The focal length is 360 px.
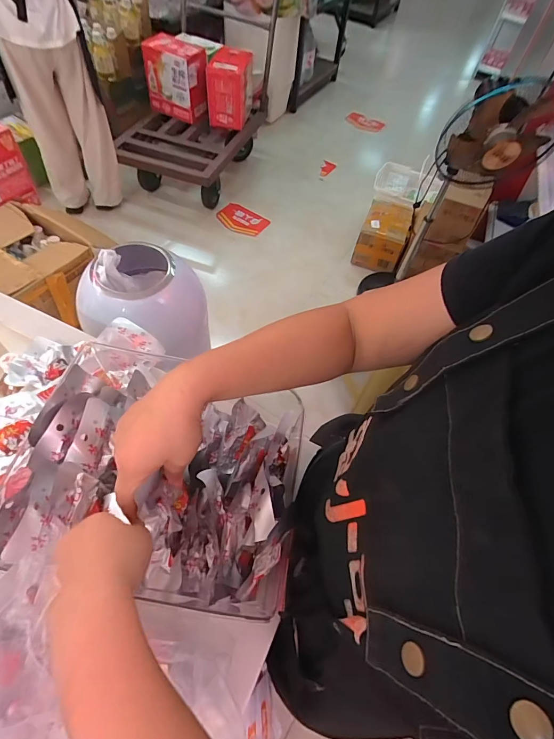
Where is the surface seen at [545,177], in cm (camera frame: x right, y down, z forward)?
(102.3, -73.1, 137.9)

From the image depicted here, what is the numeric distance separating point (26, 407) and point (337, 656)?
480 mm

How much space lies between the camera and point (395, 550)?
24.0 cm

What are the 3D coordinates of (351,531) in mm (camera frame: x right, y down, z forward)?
(64, 140, 313)

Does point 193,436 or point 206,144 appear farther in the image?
point 206,144

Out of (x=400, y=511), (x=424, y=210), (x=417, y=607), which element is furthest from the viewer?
(x=424, y=210)

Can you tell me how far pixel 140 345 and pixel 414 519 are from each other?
50.3 cm

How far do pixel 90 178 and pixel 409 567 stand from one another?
217.2cm

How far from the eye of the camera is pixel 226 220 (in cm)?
182.4

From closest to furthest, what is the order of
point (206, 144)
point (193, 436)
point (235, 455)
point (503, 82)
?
point (193, 436) → point (235, 455) → point (503, 82) → point (206, 144)

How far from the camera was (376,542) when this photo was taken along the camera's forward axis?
0.847 feet

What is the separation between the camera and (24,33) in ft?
4.174

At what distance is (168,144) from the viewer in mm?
1714

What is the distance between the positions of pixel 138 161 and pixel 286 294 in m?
0.916

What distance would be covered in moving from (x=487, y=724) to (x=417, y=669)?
0.039m

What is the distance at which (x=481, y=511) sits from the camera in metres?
0.198

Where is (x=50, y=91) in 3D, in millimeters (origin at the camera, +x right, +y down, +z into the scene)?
(-929, -1138, 1484)

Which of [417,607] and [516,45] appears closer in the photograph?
[417,607]

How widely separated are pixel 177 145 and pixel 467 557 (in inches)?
78.55

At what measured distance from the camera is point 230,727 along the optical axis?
0.959 feet

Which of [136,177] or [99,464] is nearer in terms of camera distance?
[99,464]

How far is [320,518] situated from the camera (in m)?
0.356

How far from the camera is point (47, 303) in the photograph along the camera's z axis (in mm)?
1225
